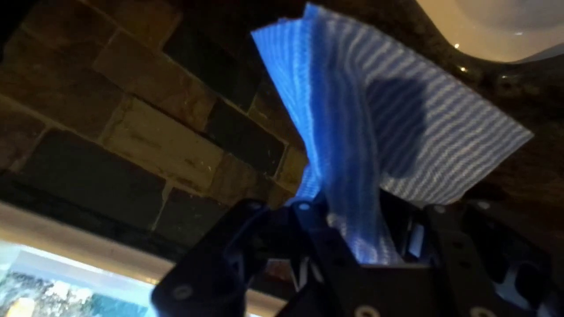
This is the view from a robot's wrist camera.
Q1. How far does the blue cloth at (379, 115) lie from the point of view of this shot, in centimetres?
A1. Around 15.2 centimetres

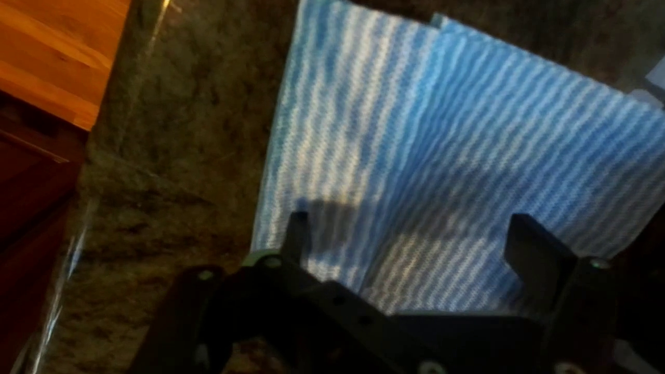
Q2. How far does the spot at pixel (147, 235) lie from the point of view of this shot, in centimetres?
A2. Around 19.4 centimetres

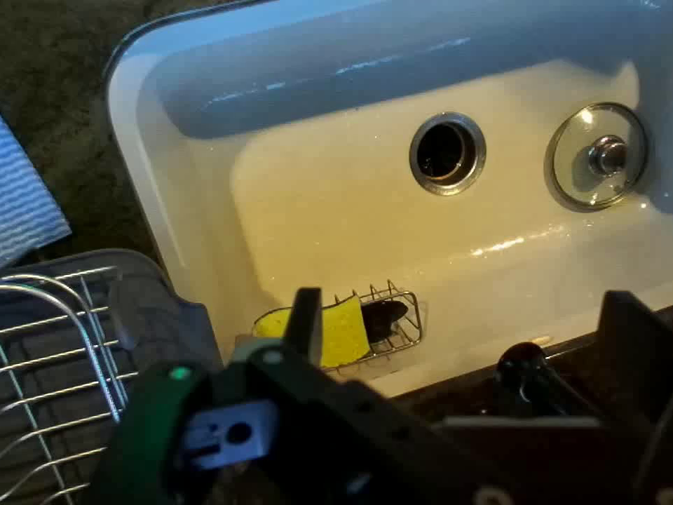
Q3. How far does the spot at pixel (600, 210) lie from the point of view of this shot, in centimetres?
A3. Around 79.5 centimetres

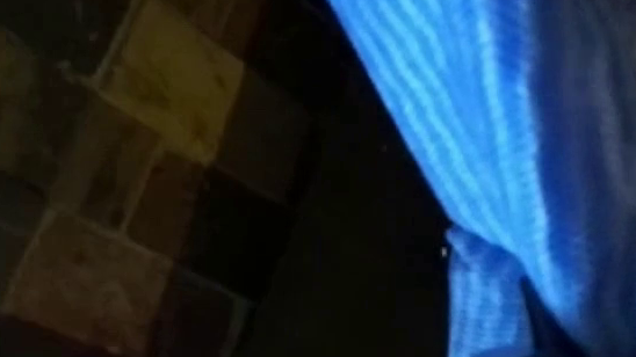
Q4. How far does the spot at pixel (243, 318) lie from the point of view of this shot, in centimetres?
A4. Around 37.8 centimetres

